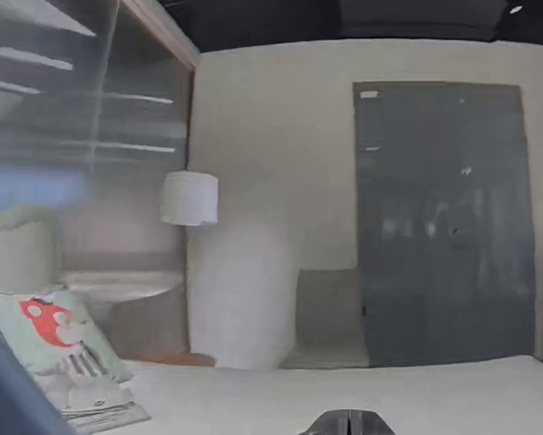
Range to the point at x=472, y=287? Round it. Approximately 2.6m.
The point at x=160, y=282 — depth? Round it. Approximately 2.7m.
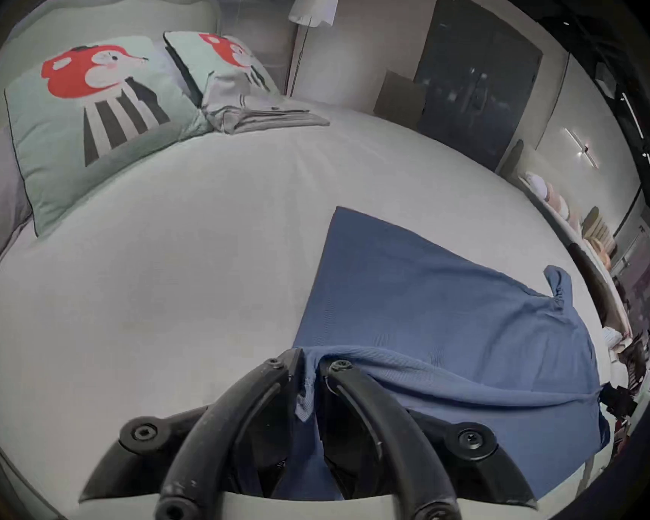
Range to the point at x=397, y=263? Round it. Approximately 0.2m.
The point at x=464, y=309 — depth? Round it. Approximately 0.2m.
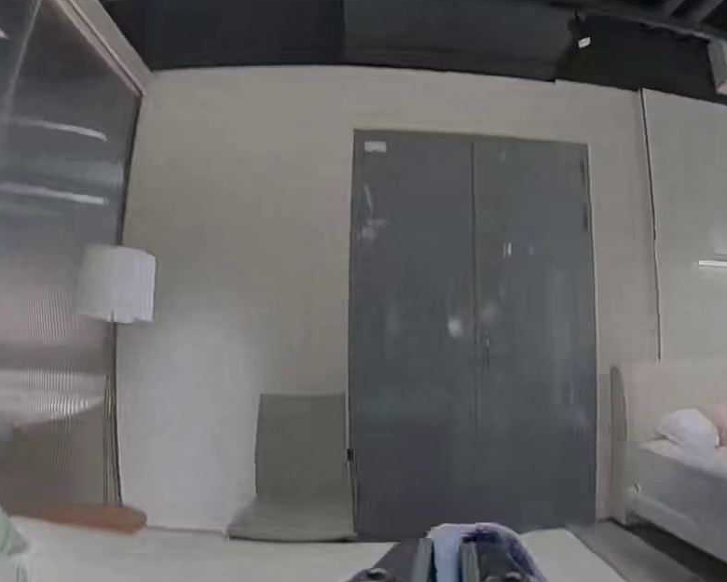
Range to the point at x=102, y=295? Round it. Approximately 2.2m.
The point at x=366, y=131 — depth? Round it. Approximately 3.1m.
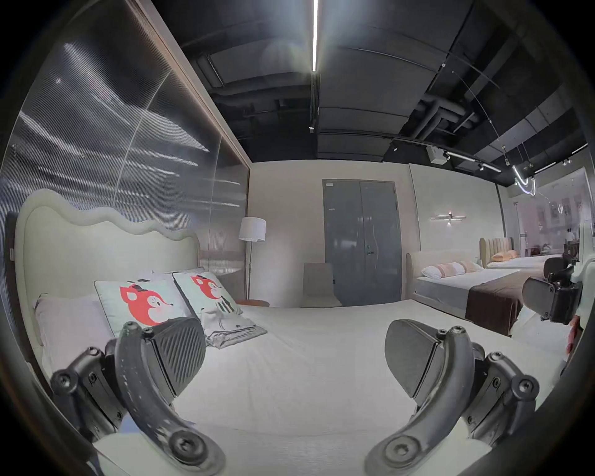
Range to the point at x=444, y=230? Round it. Approximately 2.8m.
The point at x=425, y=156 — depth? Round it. Approximately 3.1m.
